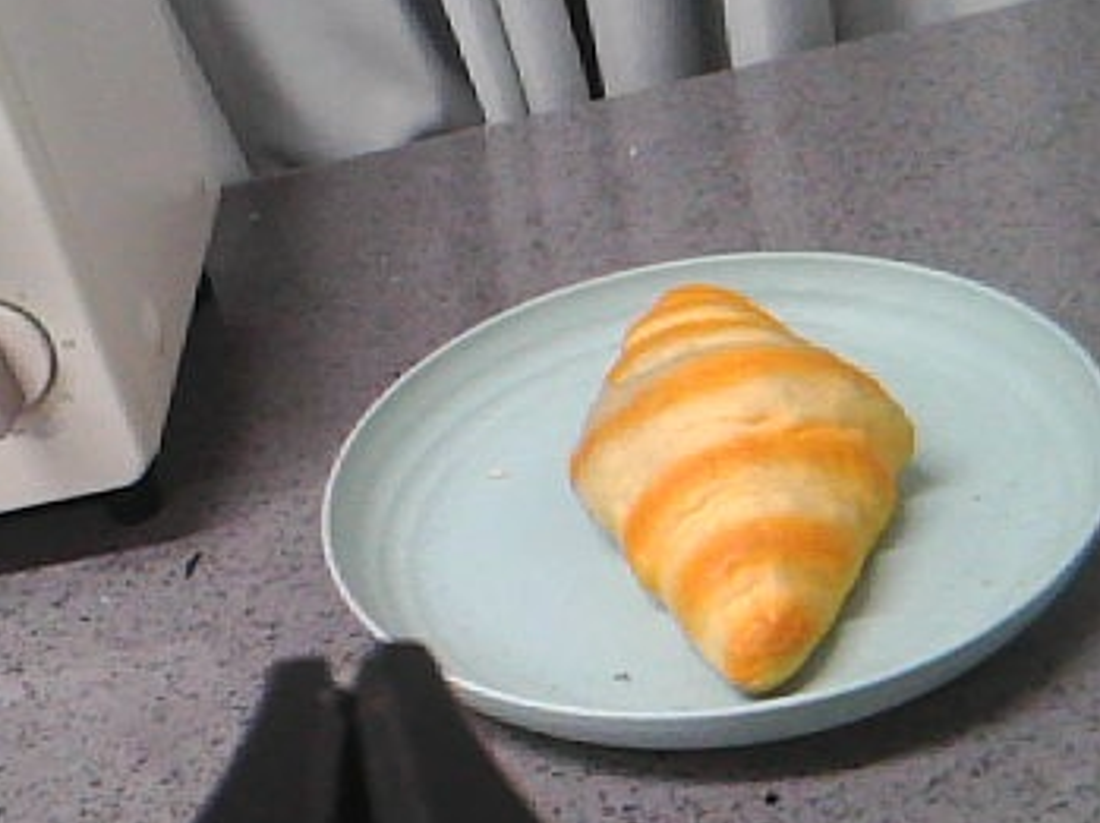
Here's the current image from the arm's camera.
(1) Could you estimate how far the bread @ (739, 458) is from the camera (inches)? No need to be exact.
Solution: ~14 in
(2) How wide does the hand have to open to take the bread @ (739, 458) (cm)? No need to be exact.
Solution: ~8 cm
